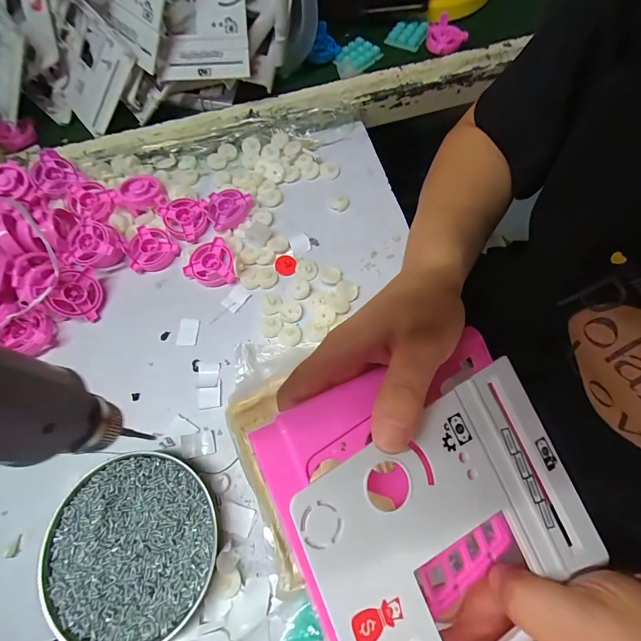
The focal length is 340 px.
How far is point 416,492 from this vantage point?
0.16 metres

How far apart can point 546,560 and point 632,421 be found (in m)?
0.10

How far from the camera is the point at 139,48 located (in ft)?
1.27

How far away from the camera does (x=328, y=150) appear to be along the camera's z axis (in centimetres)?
42.5

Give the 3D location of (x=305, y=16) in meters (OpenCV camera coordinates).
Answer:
(-0.019, -0.383, 0.424)

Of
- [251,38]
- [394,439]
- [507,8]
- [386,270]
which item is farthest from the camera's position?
[507,8]

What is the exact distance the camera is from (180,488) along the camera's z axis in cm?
28.3

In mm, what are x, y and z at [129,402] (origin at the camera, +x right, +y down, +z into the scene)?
(-185, 80, 327)

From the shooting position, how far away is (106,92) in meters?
0.42

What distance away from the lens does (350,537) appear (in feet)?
0.48

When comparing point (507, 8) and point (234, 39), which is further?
point (507, 8)

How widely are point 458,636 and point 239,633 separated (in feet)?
0.56

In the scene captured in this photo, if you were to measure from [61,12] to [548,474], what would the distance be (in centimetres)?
64.9

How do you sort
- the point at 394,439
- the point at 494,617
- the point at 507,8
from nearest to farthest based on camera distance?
1. the point at 394,439
2. the point at 494,617
3. the point at 507,8

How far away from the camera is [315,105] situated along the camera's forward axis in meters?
0.43

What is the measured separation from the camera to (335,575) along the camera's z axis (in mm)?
140

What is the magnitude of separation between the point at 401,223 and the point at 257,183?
0.587 feet

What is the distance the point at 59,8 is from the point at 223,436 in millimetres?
520

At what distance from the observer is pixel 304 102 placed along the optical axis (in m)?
0.44

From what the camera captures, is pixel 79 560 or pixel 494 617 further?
pixel 79 560

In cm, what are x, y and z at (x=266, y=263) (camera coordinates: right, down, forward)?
(-5.9, -6.3, 37.1)

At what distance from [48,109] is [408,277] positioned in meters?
0.56
